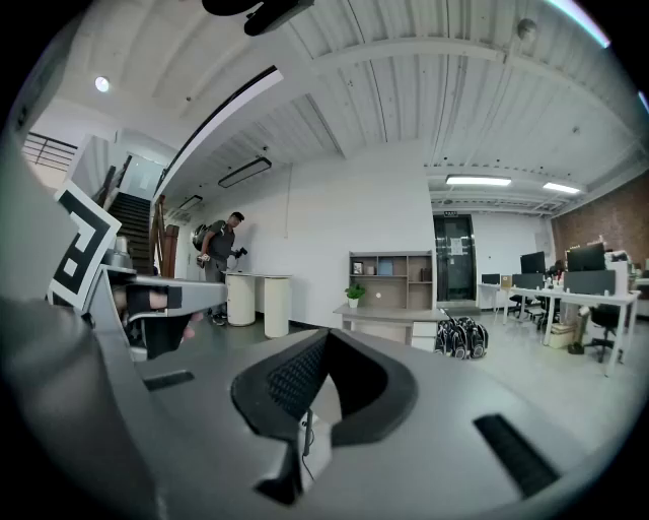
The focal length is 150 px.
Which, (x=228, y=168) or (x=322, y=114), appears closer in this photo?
(x=322, y=114)

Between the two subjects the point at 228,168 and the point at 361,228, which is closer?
the point at 361,228

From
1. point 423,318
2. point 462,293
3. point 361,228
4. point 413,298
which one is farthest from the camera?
point 462,293

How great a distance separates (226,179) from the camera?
2.143 metres

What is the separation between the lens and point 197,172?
228.7 cm

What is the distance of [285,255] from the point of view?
7.419ft

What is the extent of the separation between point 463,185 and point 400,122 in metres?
2.041

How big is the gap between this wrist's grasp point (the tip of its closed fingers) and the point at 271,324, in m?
1.828

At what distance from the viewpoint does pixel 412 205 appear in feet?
5.337

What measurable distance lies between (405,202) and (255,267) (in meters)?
2.500

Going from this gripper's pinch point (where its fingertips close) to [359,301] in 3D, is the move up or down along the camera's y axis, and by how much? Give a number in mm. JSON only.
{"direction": "down", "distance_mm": 486}

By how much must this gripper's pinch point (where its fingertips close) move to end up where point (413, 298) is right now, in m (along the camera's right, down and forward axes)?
(0.921, 0.411, 1.395)

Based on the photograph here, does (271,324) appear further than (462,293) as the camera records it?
No

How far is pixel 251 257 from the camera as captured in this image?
100.98 inches

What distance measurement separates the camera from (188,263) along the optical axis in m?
3.384

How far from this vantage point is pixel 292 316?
210.0cm

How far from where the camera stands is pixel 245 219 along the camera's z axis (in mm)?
2760

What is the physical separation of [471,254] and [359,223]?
3.705 metres

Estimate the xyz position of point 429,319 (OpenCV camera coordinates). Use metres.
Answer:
(0.833, 0.531, 1.078)

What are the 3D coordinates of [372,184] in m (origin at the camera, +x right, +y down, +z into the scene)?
(0.569, -0.924, 1.842)

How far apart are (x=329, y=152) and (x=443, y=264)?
3822 millimetres

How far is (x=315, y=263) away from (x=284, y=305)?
2.216 ft

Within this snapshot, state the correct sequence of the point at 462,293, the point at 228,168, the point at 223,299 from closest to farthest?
the point at 223,299 < the point at 228,168 < the point at 462,293

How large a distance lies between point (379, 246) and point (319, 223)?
86.6 cm

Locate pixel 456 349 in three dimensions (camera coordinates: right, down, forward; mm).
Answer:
(1524, 1127, 1324)

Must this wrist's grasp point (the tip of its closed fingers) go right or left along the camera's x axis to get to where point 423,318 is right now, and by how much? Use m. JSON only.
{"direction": "right", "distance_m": 0.797}

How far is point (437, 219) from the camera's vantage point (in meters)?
3.648
